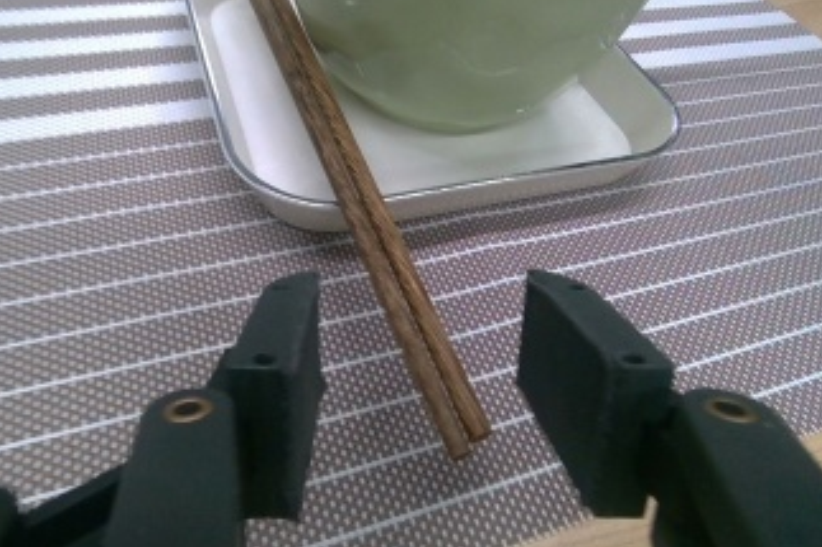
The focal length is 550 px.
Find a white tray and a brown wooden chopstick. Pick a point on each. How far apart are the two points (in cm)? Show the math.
White tray: at (604, 125), depth ~ 20.2 cm
Brown wooden chopstick: at (436, 370), depth ~ 11.5 cm
Gap in the image plane ~ 10.6 cm
Depth gap = 20.2 - 11.5 = 8.7 cm
Distance = sqrt(gap in the image plane**2 + depth gap**2) = sqrt(10.6**2 + 8.7**2) = 13.7 cm
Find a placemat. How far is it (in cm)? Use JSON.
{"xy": [59, 250], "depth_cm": 14.9}
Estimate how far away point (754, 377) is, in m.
0.149
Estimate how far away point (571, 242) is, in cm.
17.1
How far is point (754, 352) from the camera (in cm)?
15.4
